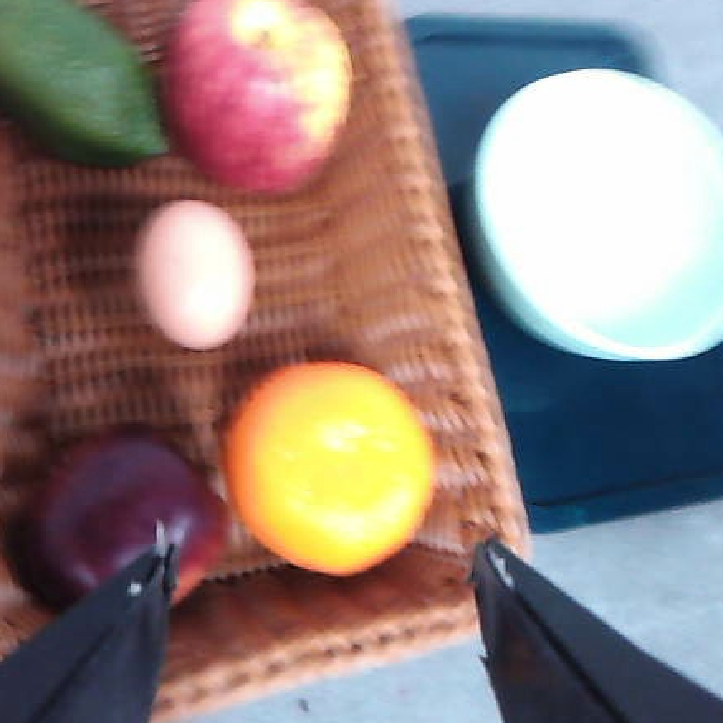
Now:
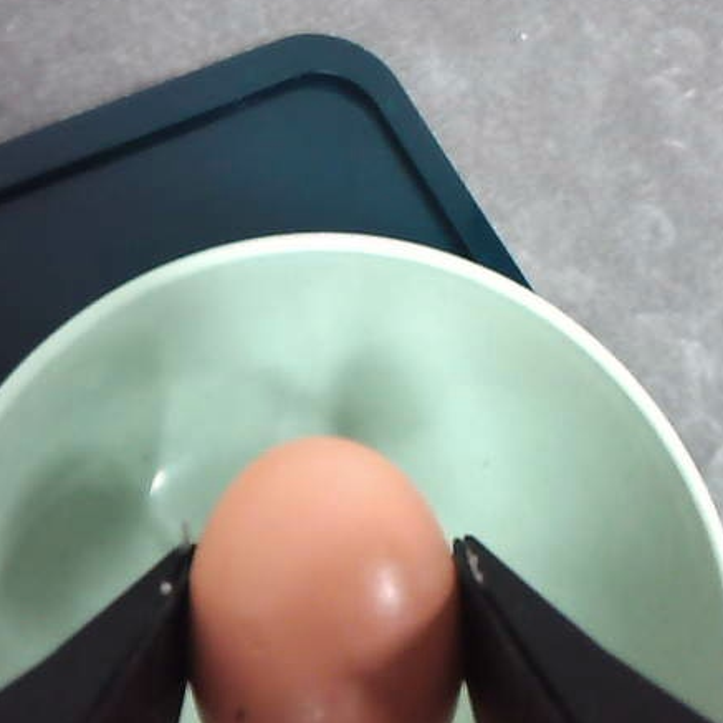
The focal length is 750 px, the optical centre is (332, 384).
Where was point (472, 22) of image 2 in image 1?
[700, 49]
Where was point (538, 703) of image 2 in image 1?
on the gripper
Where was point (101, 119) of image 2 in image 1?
[532, 22]
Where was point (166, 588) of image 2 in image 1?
on the gripper
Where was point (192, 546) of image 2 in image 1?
on the gripper
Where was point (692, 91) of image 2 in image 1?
out of view
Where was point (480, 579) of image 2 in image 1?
on the gripper
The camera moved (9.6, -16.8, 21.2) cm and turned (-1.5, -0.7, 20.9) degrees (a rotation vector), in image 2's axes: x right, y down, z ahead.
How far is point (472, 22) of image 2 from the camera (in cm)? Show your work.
Same point in image 1: (700, 49)
Lens distortion: small
With the camera's turn undone = (700, 49) rotated by (1.5, 0.7, -20.9) degrees = (566, -90)
Shift in y = -90 - 22 = -112 px
Pixels from centre = -90 - 384 = -474 px
Depth = (focal length * move down - pixels from centre * move ahead) / shift = (750 * (-16.8) - (-474) * 21.2) / (-112) = (-12600 - (-10048.8)) / (-112) = -2551.2 / (-112) = 22.8 cm
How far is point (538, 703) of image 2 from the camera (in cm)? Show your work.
Same point in image 1: it moves with the camera, so can't triangulate
Estimated depth: about 8.2 cm
